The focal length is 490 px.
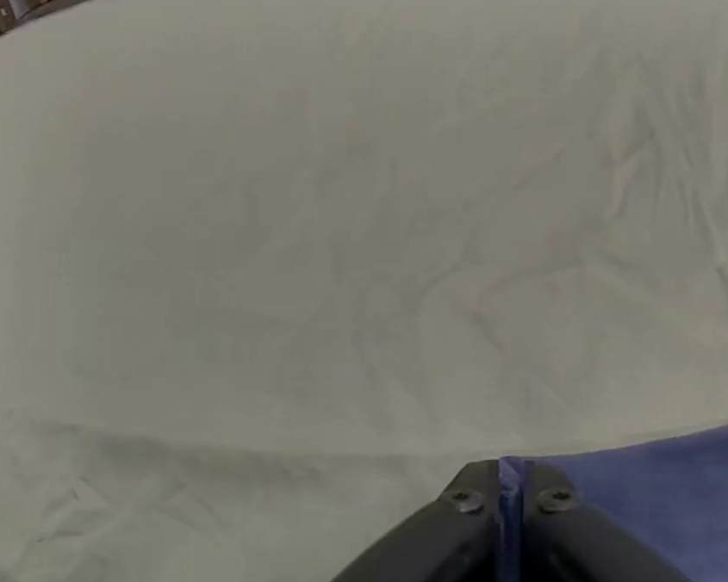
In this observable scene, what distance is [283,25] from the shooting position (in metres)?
0.362

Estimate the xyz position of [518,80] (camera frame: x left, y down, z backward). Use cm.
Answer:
(-8.4, -12.3, -25.5)

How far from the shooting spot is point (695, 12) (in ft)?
0.962

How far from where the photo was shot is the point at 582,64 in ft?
0.845

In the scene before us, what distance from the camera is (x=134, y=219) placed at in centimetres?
24.5

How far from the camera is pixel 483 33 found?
0.981 ft

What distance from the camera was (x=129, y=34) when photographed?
444mm

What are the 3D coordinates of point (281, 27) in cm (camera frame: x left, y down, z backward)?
(7.8, -20.7, -36.0)

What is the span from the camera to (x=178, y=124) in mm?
294

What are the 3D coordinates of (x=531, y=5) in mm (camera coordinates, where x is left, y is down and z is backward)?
(-119, -226, -323)

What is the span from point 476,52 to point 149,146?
215mm

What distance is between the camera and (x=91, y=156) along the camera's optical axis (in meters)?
0.298

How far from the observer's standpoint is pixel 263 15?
1.273 ft
